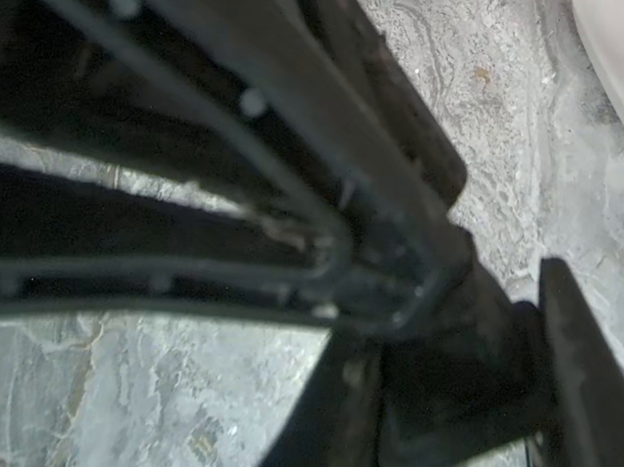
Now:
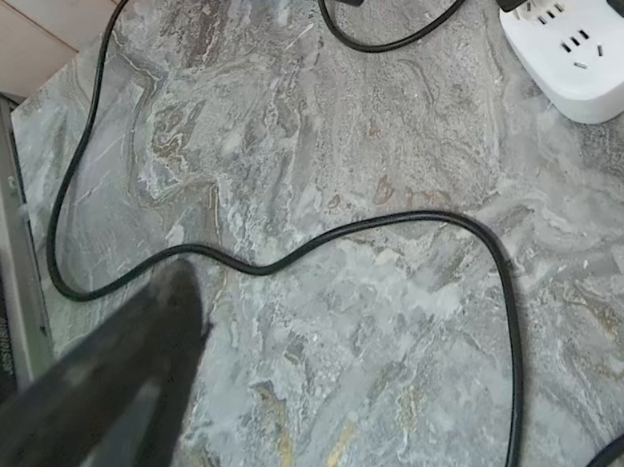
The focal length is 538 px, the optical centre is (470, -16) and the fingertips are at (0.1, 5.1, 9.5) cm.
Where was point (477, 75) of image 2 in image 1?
[514, 61]
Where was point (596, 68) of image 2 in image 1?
out of view
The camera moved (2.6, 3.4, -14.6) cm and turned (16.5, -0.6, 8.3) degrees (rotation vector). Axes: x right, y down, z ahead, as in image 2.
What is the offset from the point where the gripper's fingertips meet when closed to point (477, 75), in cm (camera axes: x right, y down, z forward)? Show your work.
Same point in image 1: (514, 61)
Lens distortion: small
With the camera's turn undone = (514, 61) rotated by (-16.5, 0.6, -8.3) degrees = (547, 222)
Disparity in y = 222 - 75 = 147 px
Pixels from centre = 222 - (-16) = 238 px
Depth = (focal length * move down - pixels from centre * move ahead) / disparity = (538 * 3.4 - 238 * (-14.6)) / 147 = (1829.2 - (-3474.8)) / 147 = 5304 / 147 = 36.1 cm
Right of the camera ≈ 0.4 cm
Down from the camera ≈ 5.7 cm
From the fingertips = (right, down, depth) - fingertips = (0.4, 5.7, 36.1) - (0.1, 5.1, 9.5) = (0.3, 0.6, 26.6) cm
Would closing now pinch that exact spot? no
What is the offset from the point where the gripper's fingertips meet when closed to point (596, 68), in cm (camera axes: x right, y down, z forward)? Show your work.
Same point in image 1: out of view, so can't triangulate
Estimated depth ≈ 29.4 cm
Right of the camera ≈ 6.9 cm
Down from the camera ≈ 4.3 cm
From the fingertips = (right, down, depth) - fingertips = (6.9, 4.3, 29.4) - (0.1, 5.1, 9.5) = (6.8, -0.8, 19.9) cm
Would closing now pinch that exact spot? no
